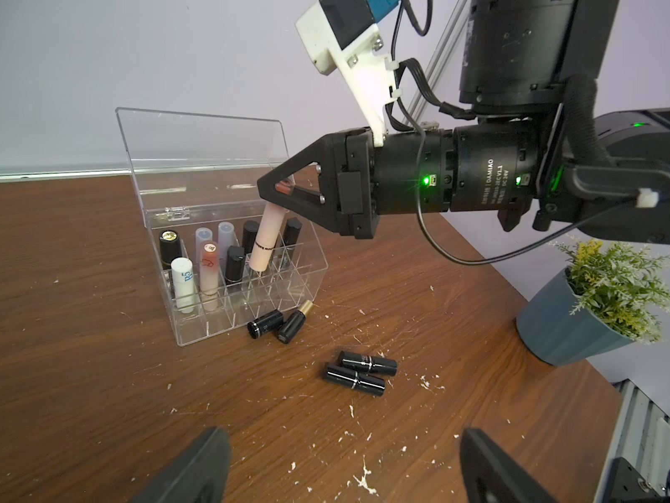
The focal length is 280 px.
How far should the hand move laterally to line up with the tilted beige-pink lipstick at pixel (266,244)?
7.4 cm left
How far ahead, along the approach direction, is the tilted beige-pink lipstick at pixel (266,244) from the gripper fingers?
19.8 cm
